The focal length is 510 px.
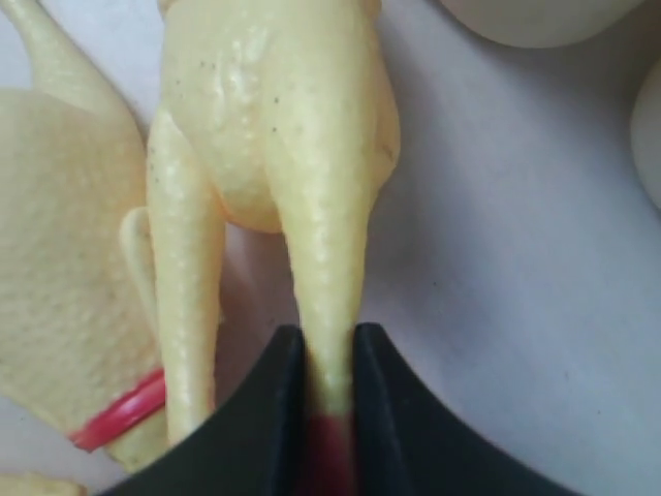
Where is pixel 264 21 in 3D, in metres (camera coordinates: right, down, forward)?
(-0.018, -0.057, 0.142)

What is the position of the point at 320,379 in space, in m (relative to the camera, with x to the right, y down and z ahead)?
(-0.002, 0.033, 0.109)

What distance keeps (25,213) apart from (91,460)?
0.116 m

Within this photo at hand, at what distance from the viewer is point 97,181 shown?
16.4cm

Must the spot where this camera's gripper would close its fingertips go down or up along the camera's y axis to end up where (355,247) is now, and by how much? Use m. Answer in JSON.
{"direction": "up", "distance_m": 0.027}

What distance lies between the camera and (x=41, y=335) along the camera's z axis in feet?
0.507

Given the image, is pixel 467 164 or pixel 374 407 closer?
pixel 374 407

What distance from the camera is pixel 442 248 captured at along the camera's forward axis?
0.207 m

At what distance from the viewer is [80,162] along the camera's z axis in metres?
0.161

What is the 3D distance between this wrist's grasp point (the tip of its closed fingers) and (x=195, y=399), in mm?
41

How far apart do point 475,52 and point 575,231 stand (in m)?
0.084

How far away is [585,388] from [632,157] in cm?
9.3

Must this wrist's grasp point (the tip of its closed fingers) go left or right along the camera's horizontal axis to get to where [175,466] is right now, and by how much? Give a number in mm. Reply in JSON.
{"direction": "left", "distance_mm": 19}

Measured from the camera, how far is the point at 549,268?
0.204 meters

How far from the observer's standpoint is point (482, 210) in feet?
0.680

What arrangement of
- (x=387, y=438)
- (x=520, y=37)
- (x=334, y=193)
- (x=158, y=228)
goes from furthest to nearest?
(x=520, y=37) → (x=158, y=228) → (x=334, y=193) → (x=387, y=438)

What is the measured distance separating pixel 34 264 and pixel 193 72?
73 millimetres

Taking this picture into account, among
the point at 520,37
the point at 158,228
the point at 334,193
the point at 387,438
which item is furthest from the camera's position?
the point at 520,37

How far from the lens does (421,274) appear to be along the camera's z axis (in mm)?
207

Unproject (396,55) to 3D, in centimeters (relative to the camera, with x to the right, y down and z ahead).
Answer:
(2.8, -7.2, 21.4)

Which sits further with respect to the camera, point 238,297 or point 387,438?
point 238,297

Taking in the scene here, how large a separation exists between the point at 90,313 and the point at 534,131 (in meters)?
0.177

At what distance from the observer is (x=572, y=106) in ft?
0.681

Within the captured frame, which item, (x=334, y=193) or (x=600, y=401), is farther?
(x=600, y=401)

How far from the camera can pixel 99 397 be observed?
0.522 feet

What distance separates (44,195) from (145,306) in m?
0.045

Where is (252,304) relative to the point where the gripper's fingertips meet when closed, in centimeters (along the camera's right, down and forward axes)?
(-3.1, 0.0, 9.1)
